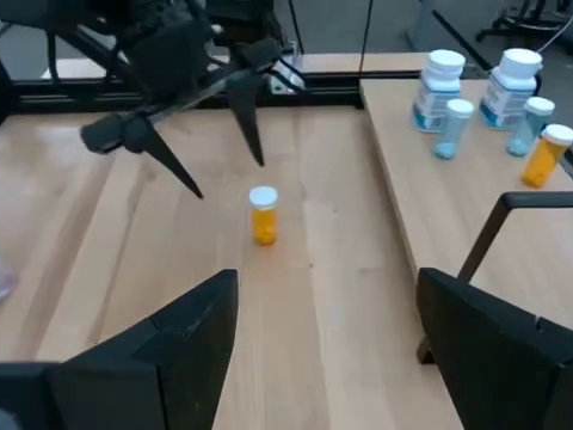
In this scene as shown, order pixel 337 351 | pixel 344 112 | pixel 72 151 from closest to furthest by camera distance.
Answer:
pixel 337 351 → pixel 72 151 → pixel 344 112

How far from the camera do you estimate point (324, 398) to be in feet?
0.961

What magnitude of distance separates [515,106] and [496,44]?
2.933m

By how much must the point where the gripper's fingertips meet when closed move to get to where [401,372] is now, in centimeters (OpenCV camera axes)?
(8.1, 10.7, 19.8)

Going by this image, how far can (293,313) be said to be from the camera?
1.128 feet

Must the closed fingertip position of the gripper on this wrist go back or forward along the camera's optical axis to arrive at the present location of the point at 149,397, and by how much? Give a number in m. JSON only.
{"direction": "back", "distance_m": 0.054}

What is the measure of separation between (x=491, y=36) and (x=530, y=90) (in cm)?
306.0

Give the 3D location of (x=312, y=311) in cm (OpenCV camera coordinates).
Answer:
(2.3, 8.6, 34.6)

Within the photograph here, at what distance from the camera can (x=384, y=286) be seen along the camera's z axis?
364mm

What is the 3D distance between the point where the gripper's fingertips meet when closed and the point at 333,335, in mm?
238

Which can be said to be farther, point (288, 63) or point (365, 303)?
point (288, 63)

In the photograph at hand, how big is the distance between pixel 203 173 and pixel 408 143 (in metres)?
0.249

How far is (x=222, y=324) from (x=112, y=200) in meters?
0.405

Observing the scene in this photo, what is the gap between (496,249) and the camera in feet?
1.111

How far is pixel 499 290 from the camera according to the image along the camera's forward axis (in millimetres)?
309

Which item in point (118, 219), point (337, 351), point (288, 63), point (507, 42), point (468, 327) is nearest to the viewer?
point (468, 327)

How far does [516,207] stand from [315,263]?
0.221 m

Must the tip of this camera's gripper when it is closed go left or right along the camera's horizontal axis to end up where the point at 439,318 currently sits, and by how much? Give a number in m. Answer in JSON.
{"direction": "right", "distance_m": 0.025}

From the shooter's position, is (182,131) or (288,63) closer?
(182,131)

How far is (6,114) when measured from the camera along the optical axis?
1.857 ft

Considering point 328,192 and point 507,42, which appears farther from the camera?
point 507,42

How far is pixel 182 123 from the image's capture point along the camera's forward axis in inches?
21.98

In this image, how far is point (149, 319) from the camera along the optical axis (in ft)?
0.242

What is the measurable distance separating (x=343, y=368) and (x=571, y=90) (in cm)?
282.9

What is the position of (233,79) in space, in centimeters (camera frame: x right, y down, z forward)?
(-4.5, -11.5, 32.9)

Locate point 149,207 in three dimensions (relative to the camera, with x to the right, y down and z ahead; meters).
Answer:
(-0.155, -0.009, 0.438)

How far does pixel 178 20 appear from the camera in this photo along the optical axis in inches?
10.61
